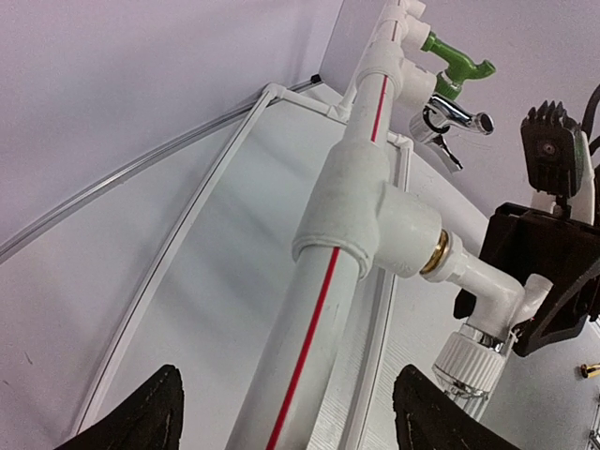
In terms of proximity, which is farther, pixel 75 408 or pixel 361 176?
pixel 75 408

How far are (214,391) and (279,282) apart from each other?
210 millimetres

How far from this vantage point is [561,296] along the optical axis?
0.420ft

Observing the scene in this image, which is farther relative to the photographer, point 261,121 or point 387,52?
point 261,121

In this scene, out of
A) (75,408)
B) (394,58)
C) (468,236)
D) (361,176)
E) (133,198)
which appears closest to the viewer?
(361,176)

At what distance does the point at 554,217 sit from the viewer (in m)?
0.177

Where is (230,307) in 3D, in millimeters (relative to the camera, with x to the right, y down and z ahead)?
(-98, 139, 491)

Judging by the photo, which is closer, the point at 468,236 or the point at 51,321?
the point at 51,321

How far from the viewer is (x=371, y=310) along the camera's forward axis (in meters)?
0.540

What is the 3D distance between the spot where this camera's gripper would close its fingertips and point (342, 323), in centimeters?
2.9

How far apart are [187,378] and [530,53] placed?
0.888 m

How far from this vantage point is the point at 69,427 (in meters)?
0.323

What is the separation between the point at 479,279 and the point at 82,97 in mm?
562

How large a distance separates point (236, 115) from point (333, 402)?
0.647m

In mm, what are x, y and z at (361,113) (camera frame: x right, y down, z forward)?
(40, -61, 176)

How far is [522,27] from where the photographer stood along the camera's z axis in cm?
46.7

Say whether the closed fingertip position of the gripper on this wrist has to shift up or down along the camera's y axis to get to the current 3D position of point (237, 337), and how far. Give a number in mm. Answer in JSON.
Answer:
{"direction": "down", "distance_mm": 129}

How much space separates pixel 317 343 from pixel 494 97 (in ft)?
2.484

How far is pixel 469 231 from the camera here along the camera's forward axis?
70.6cm

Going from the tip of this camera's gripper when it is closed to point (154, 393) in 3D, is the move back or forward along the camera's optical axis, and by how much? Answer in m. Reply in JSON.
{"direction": "back", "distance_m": 0.021}

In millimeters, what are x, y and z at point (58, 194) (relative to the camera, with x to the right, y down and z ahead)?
(-444, -48, 498)

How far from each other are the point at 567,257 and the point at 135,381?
0.516m

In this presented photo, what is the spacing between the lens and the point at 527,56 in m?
0.496

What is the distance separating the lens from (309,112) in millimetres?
795

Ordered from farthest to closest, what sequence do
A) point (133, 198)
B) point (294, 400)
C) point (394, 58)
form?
point (133, 198), point (394, 58), point (294, 400)

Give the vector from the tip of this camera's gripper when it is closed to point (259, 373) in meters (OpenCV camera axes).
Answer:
(-0.011, -0.001, 0.004)

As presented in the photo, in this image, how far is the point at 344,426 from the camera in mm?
422
